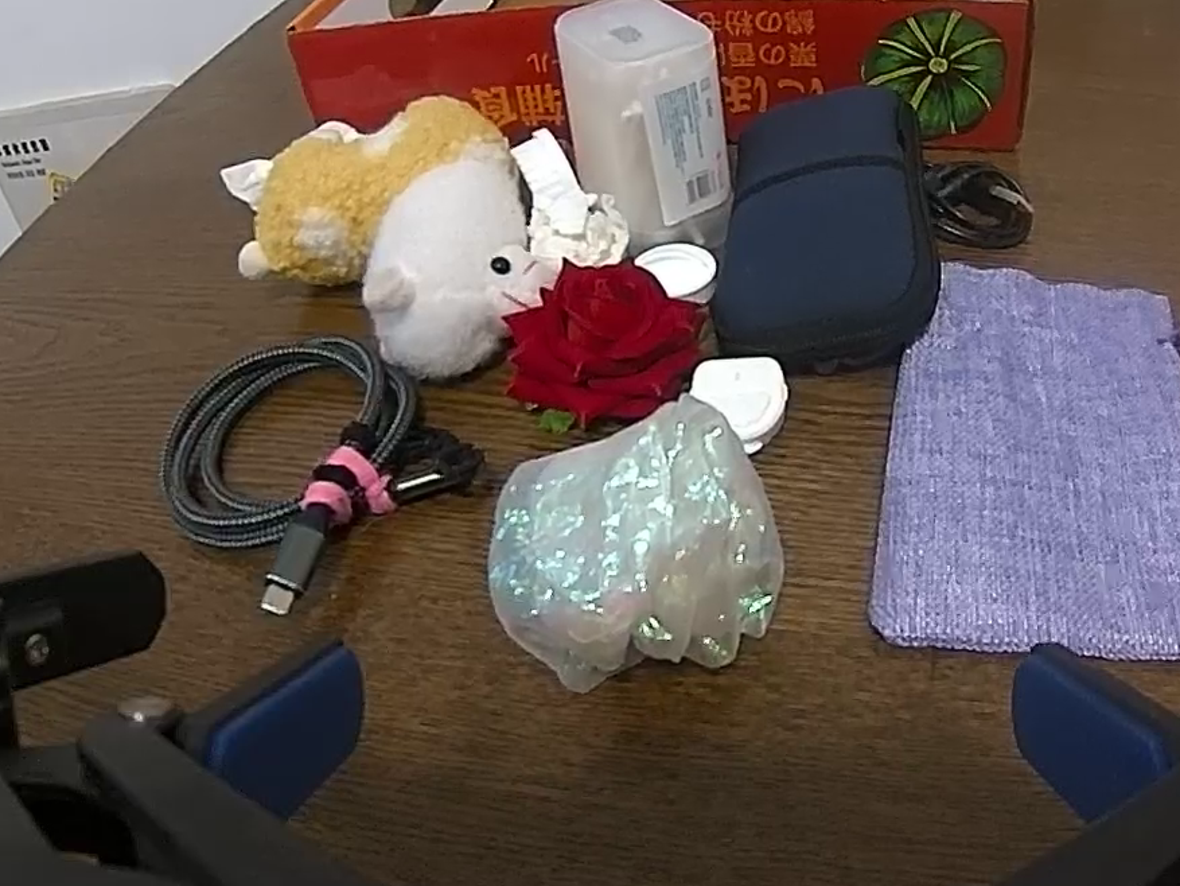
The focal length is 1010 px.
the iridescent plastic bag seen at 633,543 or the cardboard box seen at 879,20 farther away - The cardboard box.
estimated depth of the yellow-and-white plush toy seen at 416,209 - 32.6 cm.
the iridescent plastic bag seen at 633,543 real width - 6.4 cm.
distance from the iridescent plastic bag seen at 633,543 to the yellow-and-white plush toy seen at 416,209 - 17.2 cm.
